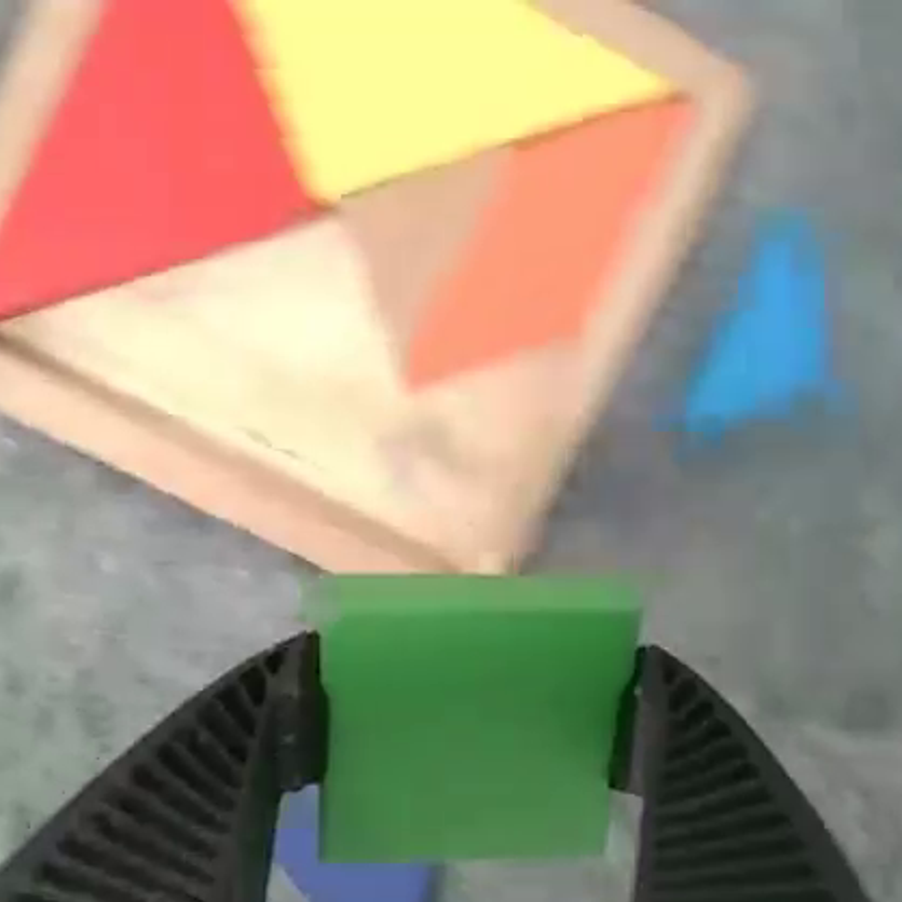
To fit around the light blue triangle at [767, 333], the fingers should spread 2.4cm.
The true length of the light blue triangle at [767, 333], not its pixel size, is 3.7cm.
The range from the camera to the light blue triangle at [767, 333] is 19.3cm.
